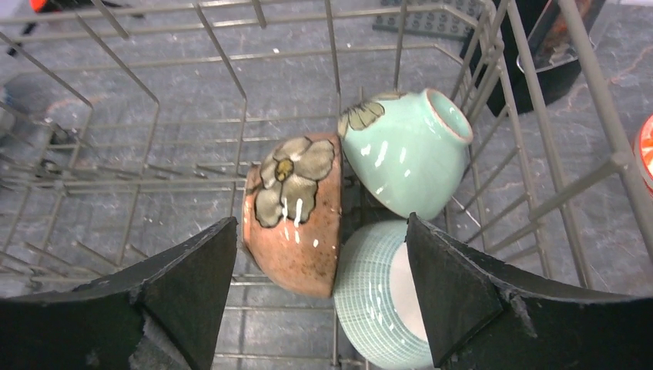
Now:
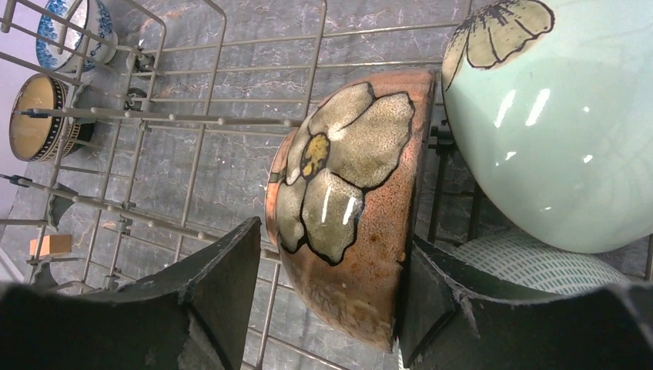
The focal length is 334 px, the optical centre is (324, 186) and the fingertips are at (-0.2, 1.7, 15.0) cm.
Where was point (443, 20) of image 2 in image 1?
[324, 114]
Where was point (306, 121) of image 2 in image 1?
[269, 157]
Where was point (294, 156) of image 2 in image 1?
[268, 173]
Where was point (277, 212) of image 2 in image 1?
[257, 207]
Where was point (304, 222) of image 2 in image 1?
[283, 204]
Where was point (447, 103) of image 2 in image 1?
[343, 147]
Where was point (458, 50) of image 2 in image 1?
[345, 122]
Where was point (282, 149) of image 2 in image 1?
[250, 177]
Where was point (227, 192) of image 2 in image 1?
[155, 245]
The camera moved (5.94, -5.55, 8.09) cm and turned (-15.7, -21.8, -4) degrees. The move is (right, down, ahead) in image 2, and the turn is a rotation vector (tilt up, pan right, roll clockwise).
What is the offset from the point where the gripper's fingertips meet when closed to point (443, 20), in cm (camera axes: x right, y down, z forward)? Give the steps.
In image 1: (324, 114)
Lens distortion: small, but the point shifts too little to triangulate reliably
Depth: about 25.2 cm
Right of the camera = (x - centre x) * depth / focal length = (443 - 324) * 25.2 / 334 = 9.0 cm
Down from the camera = (y - centre y) * depth / focal length = (20 - 186) * 25.2 / 334 = -12.5 cm
From the fingertips = (right, down, depth) - fingertips = (9.0, -12.5, 25.2) - (-0.2, 1.7, 15.0) = (9.2, -14.2, 10.2) cm
Is that point where the fingertips would close? no
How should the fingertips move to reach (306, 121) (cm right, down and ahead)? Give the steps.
In image 1: (269, 157)
Lens distortion: small
Corrected for the turn = (269, 157) rotated by (15.7, 21.8, 4) degrees = (405, 59)
Parallax in x = 405 - 306 = 99 px
Pixels from centre = 405 - 324 = 81 px
Depth = (focal length * move right - pixels from centre * move ahead) / parallax = (334 * 5.94 - 81 * 8.09) / 99 = (1983.96 - 655.29) / 99 = 1328.67 / 99 = 13.4 cm
Right of the camera = (x - centre x) * depth / focal length = (306 - 324) * 13.4 / 334 = -0.7 cm
Down from the camera = (y - centre y) * depth / focal length = (121 - 186) * 13.4 / 334 = -2.6 cm
From the fingertips = (right, down, depth) - fingertips = (-0.7, -2.6, 13.4) - (-0.2, 1.7, 15.0) = (-0.5, -4.3, -1.6) cm
Is that point where the fingertips would close? no
